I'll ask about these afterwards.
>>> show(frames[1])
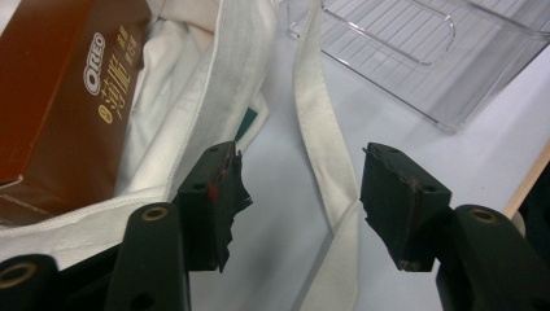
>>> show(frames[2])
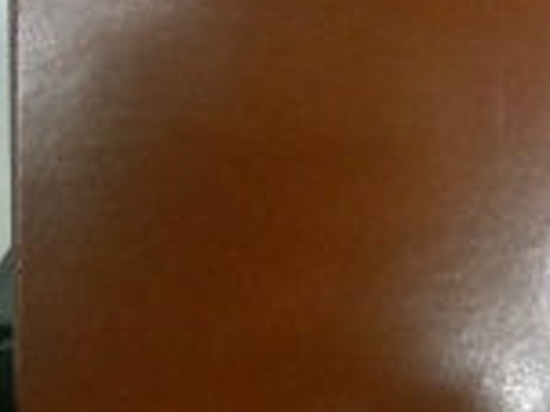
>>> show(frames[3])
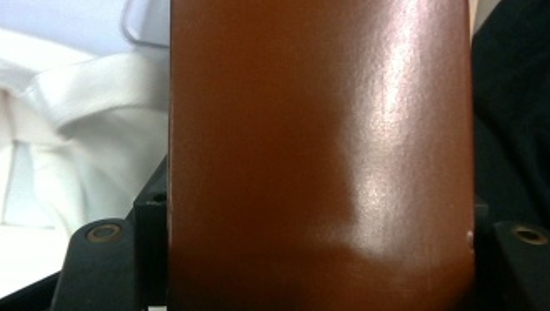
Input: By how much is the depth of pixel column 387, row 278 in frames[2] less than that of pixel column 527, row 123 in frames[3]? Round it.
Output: 25 cm
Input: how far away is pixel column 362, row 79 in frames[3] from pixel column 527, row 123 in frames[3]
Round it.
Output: Around 32 cm
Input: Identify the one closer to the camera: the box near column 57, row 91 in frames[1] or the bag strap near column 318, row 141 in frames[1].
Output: The box
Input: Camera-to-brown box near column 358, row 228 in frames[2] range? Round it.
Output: Around 7 cm
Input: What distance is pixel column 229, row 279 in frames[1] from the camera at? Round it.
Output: Around 15 cm
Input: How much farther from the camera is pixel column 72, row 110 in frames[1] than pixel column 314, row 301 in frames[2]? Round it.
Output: 6 cm
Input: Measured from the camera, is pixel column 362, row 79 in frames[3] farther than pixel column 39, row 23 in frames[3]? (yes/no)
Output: No
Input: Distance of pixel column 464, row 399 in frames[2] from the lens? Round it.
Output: Around 7 cm
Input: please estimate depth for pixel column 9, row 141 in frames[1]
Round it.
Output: Around 11 cm
